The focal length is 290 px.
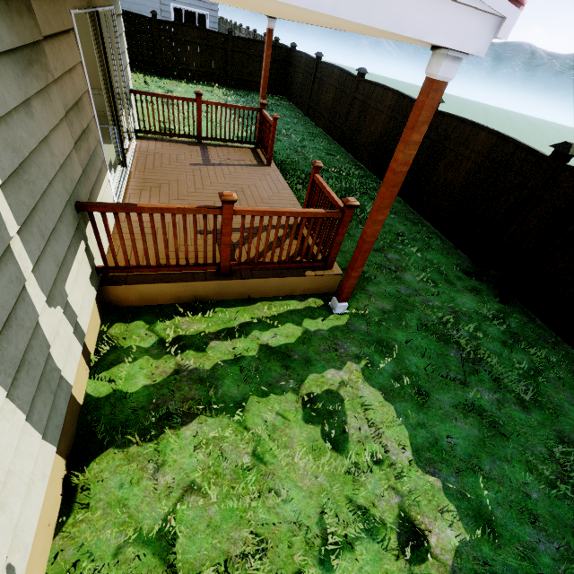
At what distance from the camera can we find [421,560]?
216cm

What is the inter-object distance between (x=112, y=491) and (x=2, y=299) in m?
1.60

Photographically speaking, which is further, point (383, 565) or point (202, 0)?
point (202, 0)

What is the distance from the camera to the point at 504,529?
2.41 metres

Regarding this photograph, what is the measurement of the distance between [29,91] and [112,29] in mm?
4346

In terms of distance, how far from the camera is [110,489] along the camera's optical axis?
84.2 inches

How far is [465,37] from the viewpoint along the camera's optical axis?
2012 mm

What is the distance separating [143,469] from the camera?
7.42ft

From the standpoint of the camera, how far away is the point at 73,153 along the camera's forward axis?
264 centimetres

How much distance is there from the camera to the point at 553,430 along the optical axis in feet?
10.5

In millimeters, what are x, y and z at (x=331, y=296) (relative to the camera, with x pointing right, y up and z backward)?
(642, -136, -4148)

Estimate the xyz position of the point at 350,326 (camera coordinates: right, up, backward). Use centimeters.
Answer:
(84, -53, -381)

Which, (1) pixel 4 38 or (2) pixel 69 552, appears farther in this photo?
(2) pixel 69 552

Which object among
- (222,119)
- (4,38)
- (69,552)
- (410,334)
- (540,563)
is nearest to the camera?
(4,38)

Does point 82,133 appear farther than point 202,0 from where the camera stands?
No

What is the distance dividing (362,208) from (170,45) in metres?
12.8

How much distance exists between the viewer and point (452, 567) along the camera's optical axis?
2.17 meters

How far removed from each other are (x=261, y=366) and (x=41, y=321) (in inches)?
74.7

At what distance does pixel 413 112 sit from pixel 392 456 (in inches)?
121

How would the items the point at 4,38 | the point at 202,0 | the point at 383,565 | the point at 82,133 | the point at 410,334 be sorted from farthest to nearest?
the point at 202,0, the point at 410,334, the point at 82,133, the point at 383,565, the point at 4,38

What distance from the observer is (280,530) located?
214 centimetres

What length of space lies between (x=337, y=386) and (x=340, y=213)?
6.50 ft

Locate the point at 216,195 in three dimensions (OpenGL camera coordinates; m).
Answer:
(-1.24, 1.62, -5.07)
